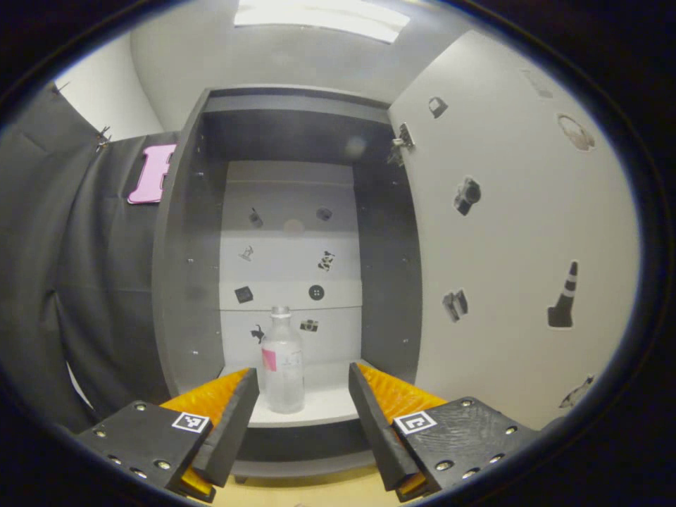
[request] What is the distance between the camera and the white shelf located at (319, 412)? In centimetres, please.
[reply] 27.8 cm
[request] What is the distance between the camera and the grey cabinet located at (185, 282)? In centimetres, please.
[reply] 26.1 cm
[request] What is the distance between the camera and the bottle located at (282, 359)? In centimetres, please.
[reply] 26.9 cm
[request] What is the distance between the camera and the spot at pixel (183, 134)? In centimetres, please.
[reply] 22.5 cm
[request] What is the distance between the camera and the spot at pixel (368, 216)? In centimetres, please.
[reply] 54.2 cm
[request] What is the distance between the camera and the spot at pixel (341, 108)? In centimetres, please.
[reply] 35.5 cm
